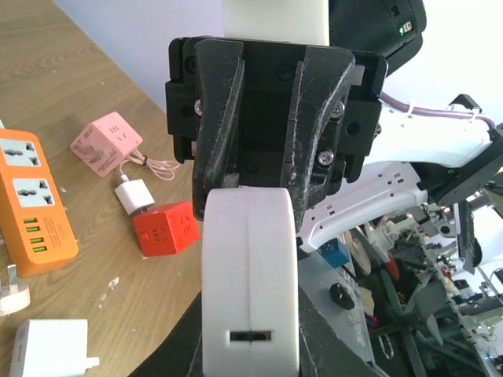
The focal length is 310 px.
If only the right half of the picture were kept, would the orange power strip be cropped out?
Yes.
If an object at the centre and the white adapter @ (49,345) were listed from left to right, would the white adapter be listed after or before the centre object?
Before.
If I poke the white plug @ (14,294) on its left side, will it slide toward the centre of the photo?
Yes.
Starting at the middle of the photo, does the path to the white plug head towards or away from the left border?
Towards.
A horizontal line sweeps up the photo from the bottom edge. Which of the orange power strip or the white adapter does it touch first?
The white adapter.
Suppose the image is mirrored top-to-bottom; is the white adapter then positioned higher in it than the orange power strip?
Yes.
